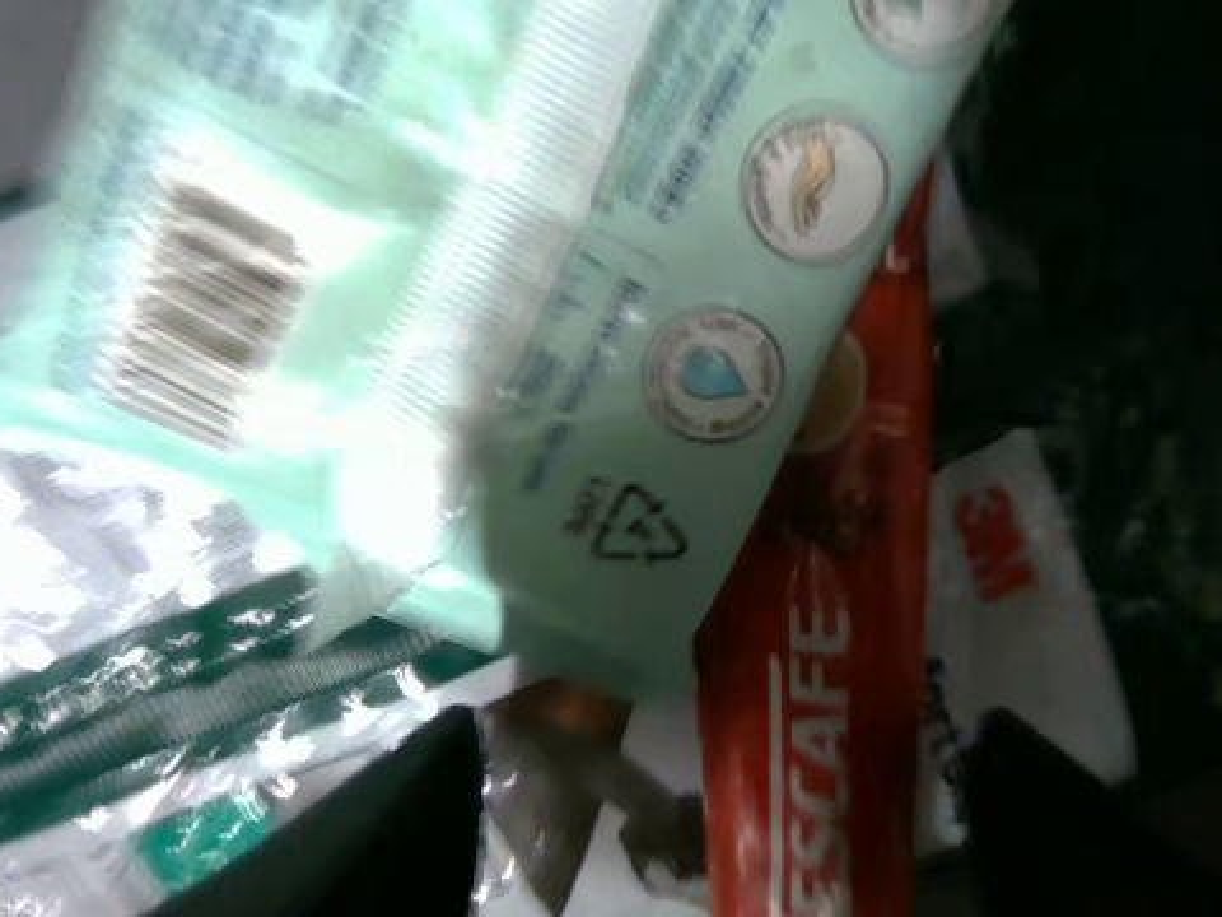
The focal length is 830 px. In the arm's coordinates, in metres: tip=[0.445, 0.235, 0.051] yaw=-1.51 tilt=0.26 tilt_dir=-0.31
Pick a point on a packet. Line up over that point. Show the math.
Packet: at (810, 632)
Where the gripper would land: (710, 745)
Gap right in the image ~ 0.011 m
Gap up in the image ~ 0.015 m
Image right, in the arm's axes = (cos(yaw), sin(yaw)) = (cos(-1.51), sin(-1.51)) = (0.061, -0.998)
Image up, in the arm's axes = (-sin(yaw), cos(yaw)) = (0.998, 0.061)
Move = gap right * image right + gap up * image up = 0.011 * (0.061, -0.998) + 0.015 * (0.998, 0.061) = (0.016, -0.010) m
Target = tip + move = (0.445, 0.235) + (0.016, -0.010) = (0.461, 0.225) m
Distance to move = sqrt(0.016**2 + (-0.010)**2) = 0.019 m
Lined up already (within 0.02 m)? 0.019 < 0.02, so yes
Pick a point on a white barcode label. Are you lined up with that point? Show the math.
White barcode label: at (217, 291)
Where the gripper would land: (710, 745)
Gap right in the image ~ -0.047 m
Gap up in the image ~ 0.052 m
Image right, in the arm's axes = (cos(yaw), sin(yaw)) = (cos(-1.51), sin(-1.51)) = (0.061, -0.998)
Image up, in the arm's axes = (-sin(yaw), cos(yaw)) = (0.998, 0.061)
Move = gap right * image right + gap up * image up = -0.047 * (0.061, -0.998) + 0.052 * (0.998, 0.061) = (0.049, 0.050) m
Target = tip + move = (0.445, 0.235) + (0.049, 0.050) = (0.494, 0.285) m
Distance to move = sqrt(0.049**2 + 0.050**2) = 0.070 m
Lined up (within 0.02 m)? 0.070 >= 0.02, so no
